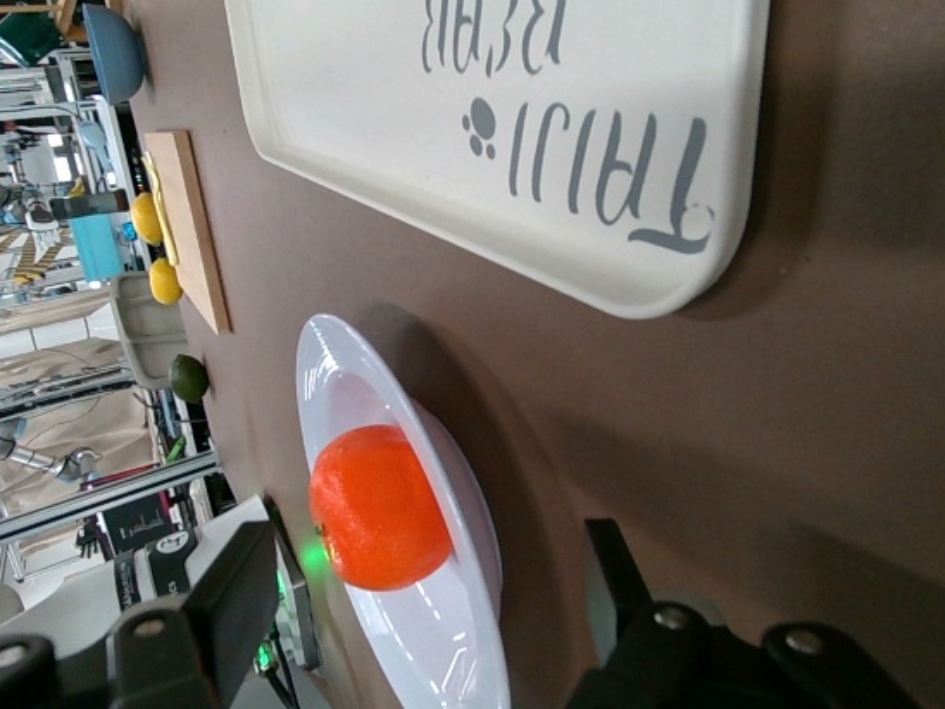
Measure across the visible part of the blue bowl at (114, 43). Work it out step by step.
True size ≈ 11.6 cm
Edge pixels: (107, 10), (128, 98)
Apparent size = √((128 - 107)² + (98 - 10)²) = 90 px
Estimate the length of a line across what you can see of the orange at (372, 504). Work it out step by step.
True size ≈ 7.2 cm
Edge pixels: (344, 433), (405, 585)
Apparent size = √((405 - 344)² + (585 - 433)²) = 164 px
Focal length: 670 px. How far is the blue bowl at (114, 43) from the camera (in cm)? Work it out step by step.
Distance from the camera = focal length × true size / apparent size = 670 × 11.6 / 90 = 86.4 cm
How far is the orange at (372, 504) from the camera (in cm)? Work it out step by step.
Distance from the camera = focal length × true size / apparent size = 670 × 7.2 / 164 = 29.4 cm
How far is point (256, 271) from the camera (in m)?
0.593
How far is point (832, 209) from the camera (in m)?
0.125
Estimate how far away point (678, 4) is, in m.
0.140
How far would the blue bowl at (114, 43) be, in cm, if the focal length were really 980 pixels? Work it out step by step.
Distance from the camera = focal length × true size / apparent size = 980 × 11.6 / 90 = 126.3 cm
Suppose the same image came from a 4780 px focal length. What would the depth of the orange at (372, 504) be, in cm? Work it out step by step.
Distance from the camera = focal length × true size / apparent size = 4780 × 7.2 / 164 = 209.9 cm
